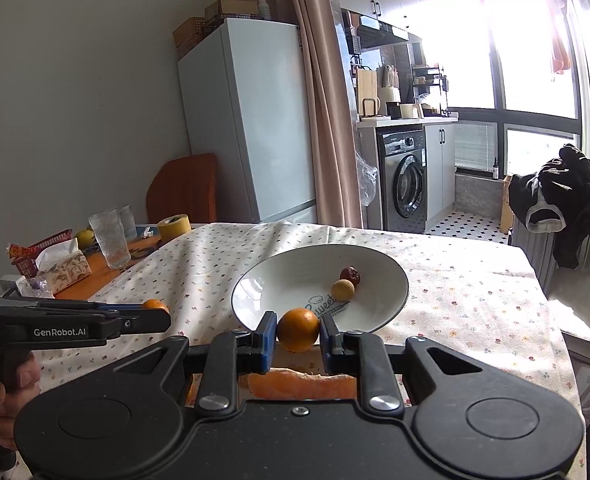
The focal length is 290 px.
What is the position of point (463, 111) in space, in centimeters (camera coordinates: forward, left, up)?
(220.7, -157.5, 122.8)

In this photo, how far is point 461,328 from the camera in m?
0.268

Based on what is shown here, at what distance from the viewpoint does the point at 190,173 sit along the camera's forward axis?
4.142ft

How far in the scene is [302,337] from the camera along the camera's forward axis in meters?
0.119

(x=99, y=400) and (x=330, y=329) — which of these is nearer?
(x=99, y=400)

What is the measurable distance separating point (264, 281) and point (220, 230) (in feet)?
1.105

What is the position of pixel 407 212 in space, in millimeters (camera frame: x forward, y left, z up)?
(1918, -784, 198)

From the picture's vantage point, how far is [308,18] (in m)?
1.073

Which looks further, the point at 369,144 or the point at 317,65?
the point at 369,144

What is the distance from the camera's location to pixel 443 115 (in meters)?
2.225

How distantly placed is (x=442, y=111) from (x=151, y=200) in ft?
8.061

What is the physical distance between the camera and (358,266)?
38.8cm

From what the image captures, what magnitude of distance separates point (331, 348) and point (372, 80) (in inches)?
73.40

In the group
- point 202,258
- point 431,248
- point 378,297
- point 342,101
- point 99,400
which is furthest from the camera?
point 342,101

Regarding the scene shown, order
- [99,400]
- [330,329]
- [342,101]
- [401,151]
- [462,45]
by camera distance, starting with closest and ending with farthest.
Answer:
[99,400], [330,329], [342,101], [401,151], [462,45]

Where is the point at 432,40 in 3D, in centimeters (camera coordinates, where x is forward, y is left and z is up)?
(210.9, -132.5, 196.5)

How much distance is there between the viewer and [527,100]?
5.454 ft

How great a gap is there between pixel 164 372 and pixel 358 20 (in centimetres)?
196.3

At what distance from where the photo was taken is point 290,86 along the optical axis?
45.00 inches

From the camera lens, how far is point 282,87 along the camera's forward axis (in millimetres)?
1115

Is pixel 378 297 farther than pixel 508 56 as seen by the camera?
No

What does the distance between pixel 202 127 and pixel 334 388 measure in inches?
52.44

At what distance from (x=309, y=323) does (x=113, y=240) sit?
596mm
